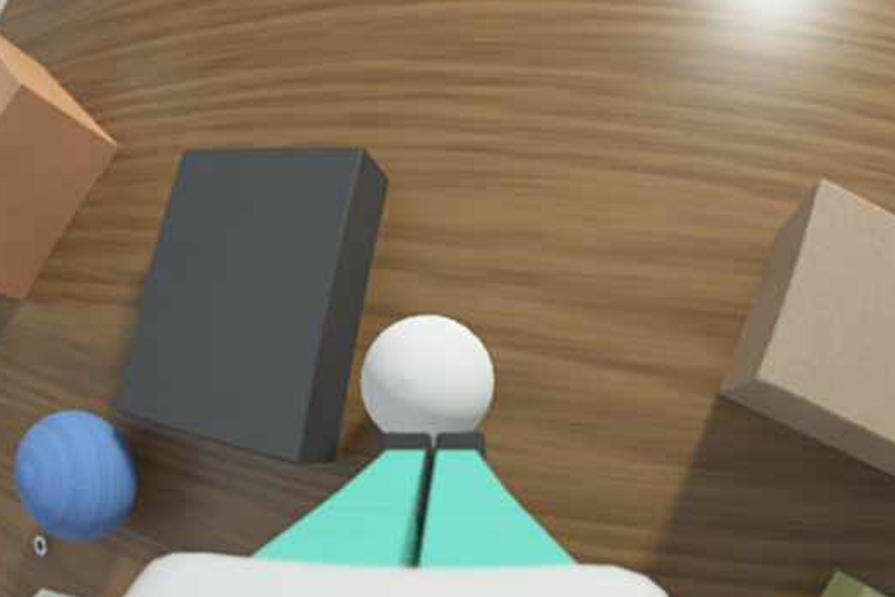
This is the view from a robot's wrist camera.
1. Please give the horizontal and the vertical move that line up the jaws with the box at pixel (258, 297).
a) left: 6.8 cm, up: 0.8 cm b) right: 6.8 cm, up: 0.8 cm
a
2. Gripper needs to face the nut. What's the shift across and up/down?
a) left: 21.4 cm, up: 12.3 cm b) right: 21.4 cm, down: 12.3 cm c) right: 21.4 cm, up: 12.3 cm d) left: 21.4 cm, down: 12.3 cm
d
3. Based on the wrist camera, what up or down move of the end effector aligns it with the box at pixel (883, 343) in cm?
Up: 1.1 cm.
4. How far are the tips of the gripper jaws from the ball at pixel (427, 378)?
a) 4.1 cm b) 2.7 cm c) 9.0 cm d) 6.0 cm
d
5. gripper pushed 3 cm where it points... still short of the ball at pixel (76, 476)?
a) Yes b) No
a
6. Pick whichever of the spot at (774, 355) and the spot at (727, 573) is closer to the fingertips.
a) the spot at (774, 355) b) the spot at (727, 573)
a
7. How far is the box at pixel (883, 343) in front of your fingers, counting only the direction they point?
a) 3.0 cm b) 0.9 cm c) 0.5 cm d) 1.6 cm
a
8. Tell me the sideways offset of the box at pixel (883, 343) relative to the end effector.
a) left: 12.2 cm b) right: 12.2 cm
b
